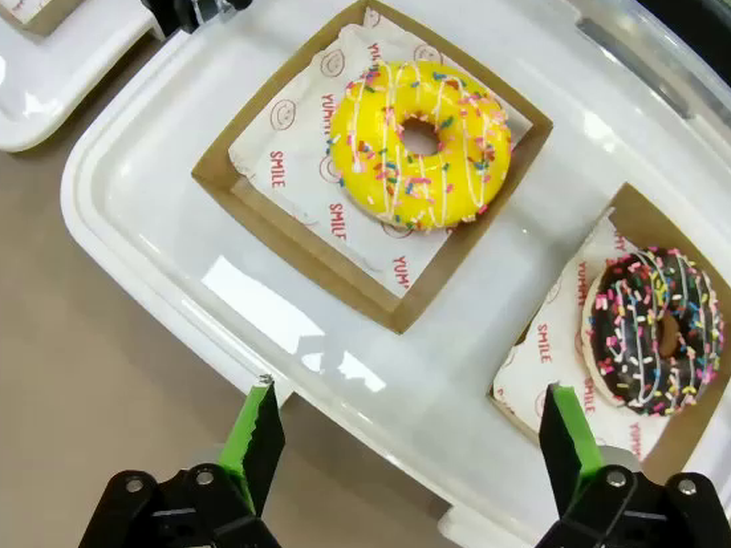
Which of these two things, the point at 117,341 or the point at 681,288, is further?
the point at 117,341

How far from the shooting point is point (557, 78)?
26.8 centimetres

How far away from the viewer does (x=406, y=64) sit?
23.3 centimetres

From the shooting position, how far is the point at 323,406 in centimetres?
22.7

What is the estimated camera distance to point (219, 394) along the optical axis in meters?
0.24

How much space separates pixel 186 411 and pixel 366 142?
0.552ft

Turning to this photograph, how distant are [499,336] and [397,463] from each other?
85mm

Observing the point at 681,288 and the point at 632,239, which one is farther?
the point at 632,239

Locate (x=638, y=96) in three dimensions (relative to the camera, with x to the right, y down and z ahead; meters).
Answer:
(0.179, -0.117, 0.266)

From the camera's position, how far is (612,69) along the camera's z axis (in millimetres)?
266

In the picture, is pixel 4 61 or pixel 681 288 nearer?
pixel 681 288

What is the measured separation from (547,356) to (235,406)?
166 millimetres

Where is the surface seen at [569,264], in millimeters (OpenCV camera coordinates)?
(107, -5, 237)

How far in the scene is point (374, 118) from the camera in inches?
8.85

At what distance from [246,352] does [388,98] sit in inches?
5.58

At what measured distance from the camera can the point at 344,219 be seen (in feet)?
0.82

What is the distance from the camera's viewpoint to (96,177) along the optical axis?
232 millimetres

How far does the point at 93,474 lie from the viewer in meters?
0.23

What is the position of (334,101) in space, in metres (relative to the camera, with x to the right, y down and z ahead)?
(-0.018, -0.097, 0.260)

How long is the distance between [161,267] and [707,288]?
302mm
